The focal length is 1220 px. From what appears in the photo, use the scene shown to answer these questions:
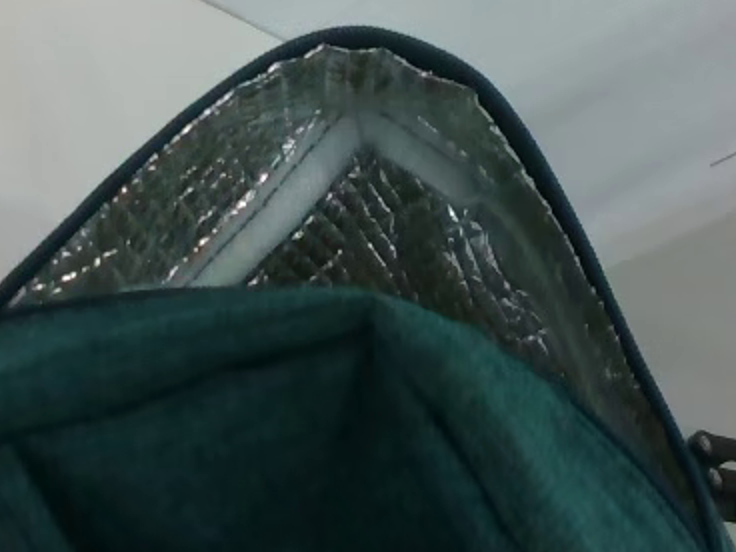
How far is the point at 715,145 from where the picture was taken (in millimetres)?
1171

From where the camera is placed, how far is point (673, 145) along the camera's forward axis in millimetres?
1121

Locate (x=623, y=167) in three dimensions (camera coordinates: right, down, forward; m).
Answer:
(0.233, -0.100, 1.131)

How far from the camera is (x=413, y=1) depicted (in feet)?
2.178

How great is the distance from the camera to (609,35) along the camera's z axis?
80.8 centimetres

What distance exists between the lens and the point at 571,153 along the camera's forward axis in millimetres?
1035

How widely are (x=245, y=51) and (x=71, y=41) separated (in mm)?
154

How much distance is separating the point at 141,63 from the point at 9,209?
139 mm

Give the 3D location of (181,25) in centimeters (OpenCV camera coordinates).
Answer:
(-8.6, -11.6, 56.4)

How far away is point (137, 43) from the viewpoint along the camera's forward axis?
1.710ft

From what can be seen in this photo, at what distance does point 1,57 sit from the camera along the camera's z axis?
1.410 ft

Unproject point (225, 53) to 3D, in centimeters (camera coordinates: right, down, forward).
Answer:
(-7.0, -10.9, 59.6)

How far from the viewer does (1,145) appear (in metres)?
0.409

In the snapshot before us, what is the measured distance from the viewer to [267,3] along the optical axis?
61.3cm

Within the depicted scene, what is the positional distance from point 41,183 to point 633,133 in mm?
709
